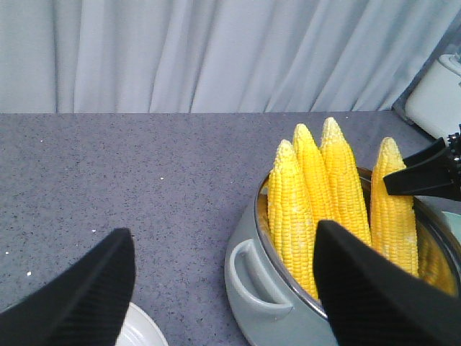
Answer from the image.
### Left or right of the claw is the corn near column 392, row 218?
Right

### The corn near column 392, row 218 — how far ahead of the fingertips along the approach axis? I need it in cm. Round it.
25 cm

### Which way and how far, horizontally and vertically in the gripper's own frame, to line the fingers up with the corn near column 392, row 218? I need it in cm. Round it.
Right: 20 cm and down: 14 cm

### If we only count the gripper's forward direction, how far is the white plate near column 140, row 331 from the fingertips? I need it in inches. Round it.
7 in

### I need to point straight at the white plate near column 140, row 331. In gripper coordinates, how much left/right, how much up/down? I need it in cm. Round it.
Left: 8 cm and down: 22 cm

